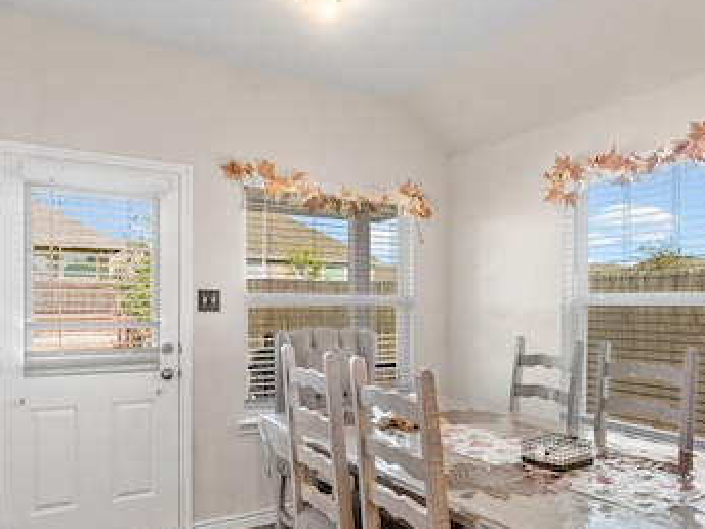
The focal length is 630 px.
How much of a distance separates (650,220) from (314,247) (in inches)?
76.2

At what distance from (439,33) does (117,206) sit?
1805 millimetres

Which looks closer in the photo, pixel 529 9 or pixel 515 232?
pixel 529 9

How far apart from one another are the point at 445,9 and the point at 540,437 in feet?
6.29

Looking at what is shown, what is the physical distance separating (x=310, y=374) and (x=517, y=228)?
6.79 ft

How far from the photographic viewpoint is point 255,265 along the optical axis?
372cm

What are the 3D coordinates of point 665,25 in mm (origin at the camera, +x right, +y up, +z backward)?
(1315, 1003, -2561)

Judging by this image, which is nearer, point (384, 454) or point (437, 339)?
point (384, 454)

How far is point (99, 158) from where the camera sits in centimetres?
335

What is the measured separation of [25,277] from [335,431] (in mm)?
1971

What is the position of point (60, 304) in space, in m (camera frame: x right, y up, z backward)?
(-1.35, -0.20, -3.28)

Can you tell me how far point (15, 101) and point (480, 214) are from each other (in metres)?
2.49

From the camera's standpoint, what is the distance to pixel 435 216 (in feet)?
14.0

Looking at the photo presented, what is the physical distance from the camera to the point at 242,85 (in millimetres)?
3713

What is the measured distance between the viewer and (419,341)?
4.14 m

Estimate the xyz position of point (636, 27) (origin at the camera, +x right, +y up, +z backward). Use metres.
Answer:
(1.23, 1.02, -2.65)

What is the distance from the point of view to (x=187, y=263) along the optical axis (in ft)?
11.5

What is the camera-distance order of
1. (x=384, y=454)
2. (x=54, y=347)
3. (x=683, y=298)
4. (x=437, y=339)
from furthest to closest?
(x=437, y=339), (x=54, y=347), (x=683, y=298), (x=384, y=454)

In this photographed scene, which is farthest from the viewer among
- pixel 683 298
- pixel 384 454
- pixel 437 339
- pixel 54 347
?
pixel 437 339

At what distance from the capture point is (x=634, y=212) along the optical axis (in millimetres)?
3062

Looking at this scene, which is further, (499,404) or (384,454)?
(499,404)

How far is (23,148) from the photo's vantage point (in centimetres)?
321

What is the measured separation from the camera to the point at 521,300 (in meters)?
3.66
